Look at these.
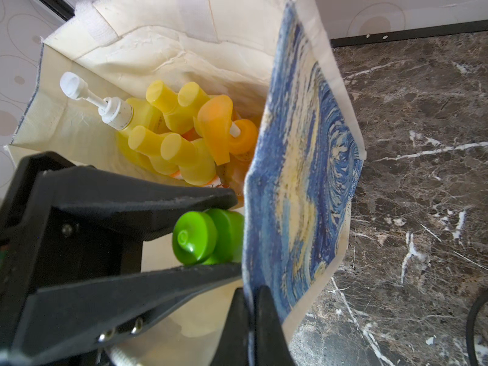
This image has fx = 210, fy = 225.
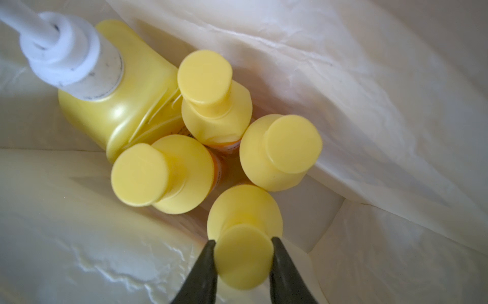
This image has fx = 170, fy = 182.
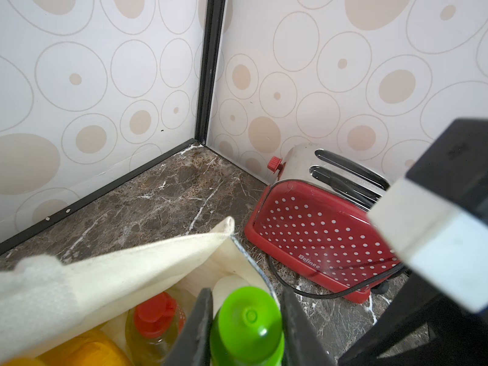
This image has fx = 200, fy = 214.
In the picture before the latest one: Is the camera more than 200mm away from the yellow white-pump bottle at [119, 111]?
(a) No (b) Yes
a
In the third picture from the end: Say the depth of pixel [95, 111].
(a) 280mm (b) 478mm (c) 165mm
a
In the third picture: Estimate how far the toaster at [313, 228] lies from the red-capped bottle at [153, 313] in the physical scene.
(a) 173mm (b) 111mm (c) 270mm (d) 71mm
c
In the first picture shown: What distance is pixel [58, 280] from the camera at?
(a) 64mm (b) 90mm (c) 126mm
b
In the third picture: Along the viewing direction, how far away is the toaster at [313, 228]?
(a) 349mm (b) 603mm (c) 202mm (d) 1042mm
a
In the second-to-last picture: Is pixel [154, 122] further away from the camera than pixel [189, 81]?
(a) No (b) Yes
b
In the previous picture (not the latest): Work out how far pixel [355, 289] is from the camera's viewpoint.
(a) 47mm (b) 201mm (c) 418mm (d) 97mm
b
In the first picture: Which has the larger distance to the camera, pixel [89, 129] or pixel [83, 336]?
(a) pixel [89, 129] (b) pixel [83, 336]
a
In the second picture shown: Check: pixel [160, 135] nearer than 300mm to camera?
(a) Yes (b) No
a
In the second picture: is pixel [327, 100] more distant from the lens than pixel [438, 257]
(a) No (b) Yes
a
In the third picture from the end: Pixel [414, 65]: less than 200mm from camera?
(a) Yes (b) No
b
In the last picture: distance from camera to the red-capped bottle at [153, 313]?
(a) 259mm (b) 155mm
b
